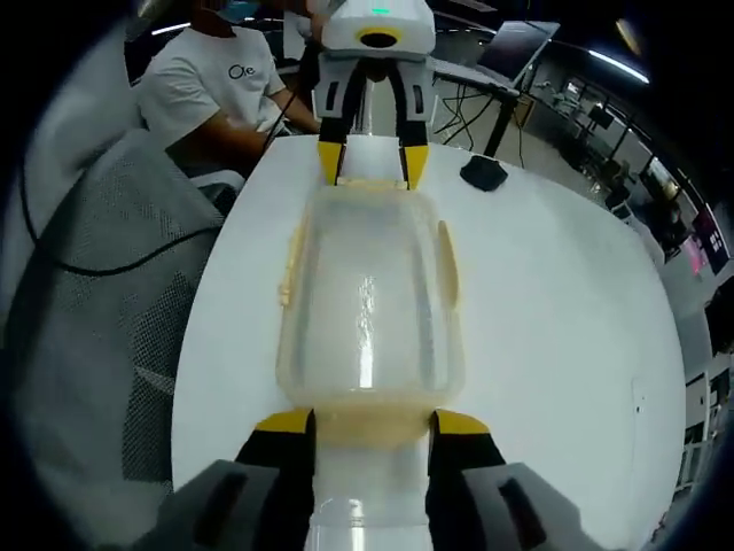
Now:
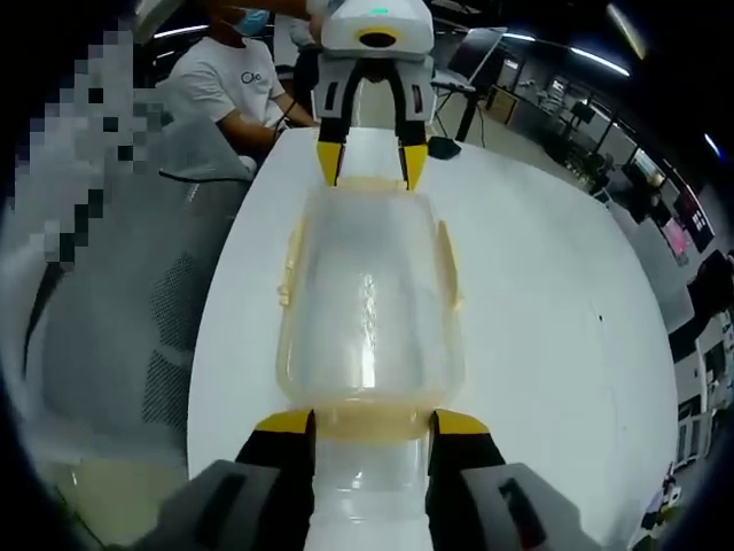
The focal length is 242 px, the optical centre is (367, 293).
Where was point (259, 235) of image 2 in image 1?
[223, 344]
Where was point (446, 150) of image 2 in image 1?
[492, 179]
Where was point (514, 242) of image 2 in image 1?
[574, 332]
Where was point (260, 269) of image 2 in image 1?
[229, 408]
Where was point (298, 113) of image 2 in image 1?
[300, 110]
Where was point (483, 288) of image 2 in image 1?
[534, 422]
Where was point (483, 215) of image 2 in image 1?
[542, 291]
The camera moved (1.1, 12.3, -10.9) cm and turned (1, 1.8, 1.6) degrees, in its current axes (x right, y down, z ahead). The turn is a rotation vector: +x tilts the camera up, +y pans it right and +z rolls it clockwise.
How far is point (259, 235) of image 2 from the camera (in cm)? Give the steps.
Match in image 1: (223, 344)
Lens distortion: too large to triangulate
Depth ~ 27.9 cm
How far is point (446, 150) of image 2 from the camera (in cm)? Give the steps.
Match in image 1: (492, 179)
Lens distortion: too large to triangulate
Depth ~ 41.8 cm
